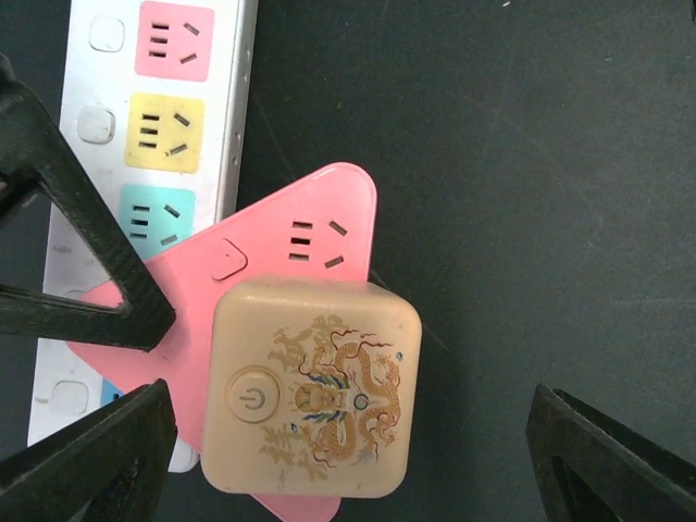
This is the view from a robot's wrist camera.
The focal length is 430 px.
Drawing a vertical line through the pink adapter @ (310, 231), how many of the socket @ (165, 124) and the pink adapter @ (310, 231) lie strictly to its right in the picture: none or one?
None
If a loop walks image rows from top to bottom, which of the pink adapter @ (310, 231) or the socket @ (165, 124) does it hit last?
The pink adapter
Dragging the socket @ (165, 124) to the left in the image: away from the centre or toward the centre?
Away from the centre
